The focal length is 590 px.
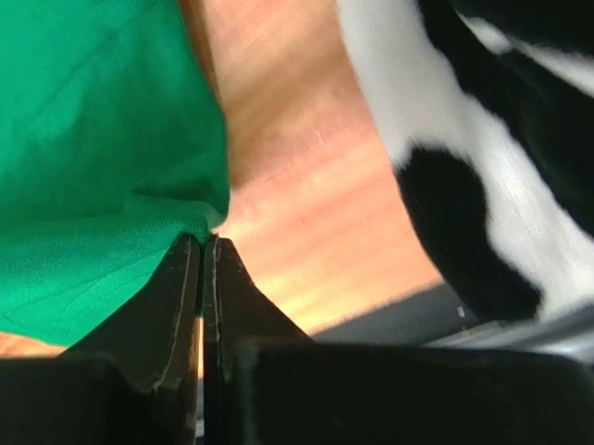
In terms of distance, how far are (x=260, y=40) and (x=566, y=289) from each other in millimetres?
119

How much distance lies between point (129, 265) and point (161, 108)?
2.92 inches

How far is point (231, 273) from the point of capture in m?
0.111

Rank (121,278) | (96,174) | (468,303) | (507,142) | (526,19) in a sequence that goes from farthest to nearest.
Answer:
(121,278) → (96,174) → (468,303) → (507,142) → (526,19)

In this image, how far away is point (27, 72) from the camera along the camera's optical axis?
20.5cm

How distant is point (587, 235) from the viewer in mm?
180

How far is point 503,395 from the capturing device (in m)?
0.035

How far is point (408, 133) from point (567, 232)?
5.8cm

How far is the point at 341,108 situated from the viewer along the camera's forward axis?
187mm

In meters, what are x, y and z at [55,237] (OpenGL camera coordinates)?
(-0.105, -0.007, -0.245)

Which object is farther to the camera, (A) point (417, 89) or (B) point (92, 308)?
(B) point (92, 308)

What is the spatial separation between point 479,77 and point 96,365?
0.145 meters

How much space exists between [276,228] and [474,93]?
0.283ft

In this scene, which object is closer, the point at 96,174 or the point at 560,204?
the point at 560,204

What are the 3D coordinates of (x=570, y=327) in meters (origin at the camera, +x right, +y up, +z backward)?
(0.088, -0.034, -0.212)

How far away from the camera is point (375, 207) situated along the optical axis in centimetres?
20.5

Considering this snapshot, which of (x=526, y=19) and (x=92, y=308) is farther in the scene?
(x=92, y=308)

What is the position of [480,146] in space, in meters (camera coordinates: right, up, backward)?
(0.050, 0.022, -0.174)

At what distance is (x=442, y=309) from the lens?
0.222m

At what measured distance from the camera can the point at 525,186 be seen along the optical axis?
17.9 centimetres

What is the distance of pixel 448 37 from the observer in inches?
5.78

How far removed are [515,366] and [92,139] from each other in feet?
0.664

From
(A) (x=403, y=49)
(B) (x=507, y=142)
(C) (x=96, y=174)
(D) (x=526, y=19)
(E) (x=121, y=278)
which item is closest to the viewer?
(D) (x=526, y=19)
